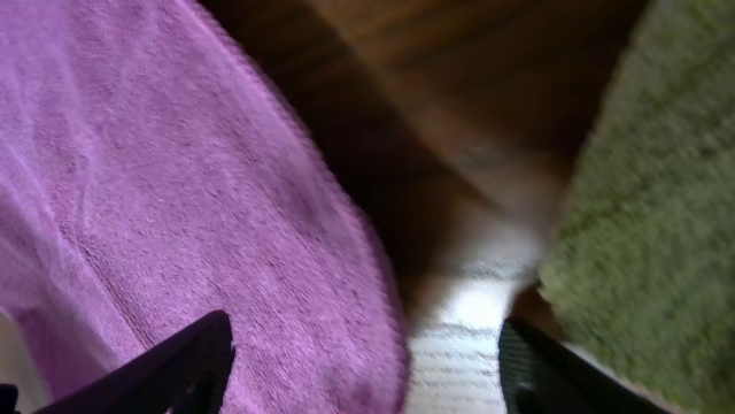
### Please report the distance between the lens and the point at (465, 89).
[A] 0.042 m
[B] 0.083 m
[C] 0.022 m
B

### How far is the point at (167, 52) from me, looking through this camera?
[A] 0.085 m
[B] 0.177 m
[C] 0.122 m
C

### How far from the camera would you say the point at (299, 162) is?
[A] 0.223 m
[B] 0.108 m
B

### Assess if the point at (30, 216) is at a larger distance from the camera than the point at (411, 55).
[A] No
[B] Yes
B

